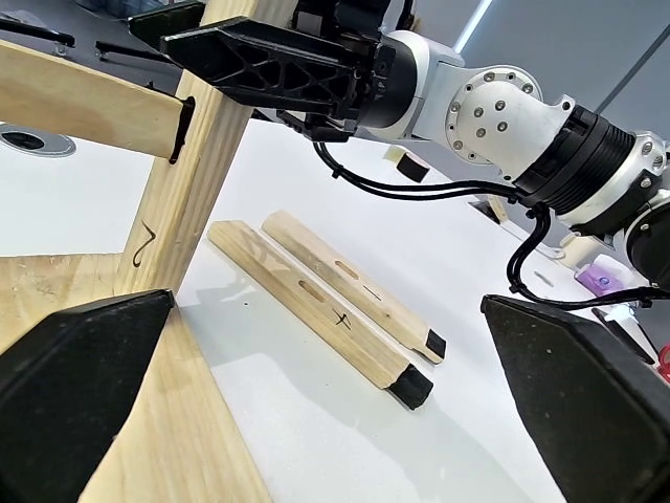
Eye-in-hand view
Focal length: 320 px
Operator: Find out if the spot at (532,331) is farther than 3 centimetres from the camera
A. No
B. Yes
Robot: B
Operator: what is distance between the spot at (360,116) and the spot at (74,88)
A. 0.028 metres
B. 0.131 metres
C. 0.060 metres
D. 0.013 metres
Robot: B
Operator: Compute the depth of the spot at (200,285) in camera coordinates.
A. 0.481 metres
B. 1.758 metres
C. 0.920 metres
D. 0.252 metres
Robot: D
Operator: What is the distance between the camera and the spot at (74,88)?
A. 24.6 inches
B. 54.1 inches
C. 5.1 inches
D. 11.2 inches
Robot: C
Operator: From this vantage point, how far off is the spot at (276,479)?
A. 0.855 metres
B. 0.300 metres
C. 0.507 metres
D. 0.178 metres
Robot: D
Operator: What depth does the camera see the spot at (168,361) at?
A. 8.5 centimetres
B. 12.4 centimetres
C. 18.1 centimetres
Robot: C
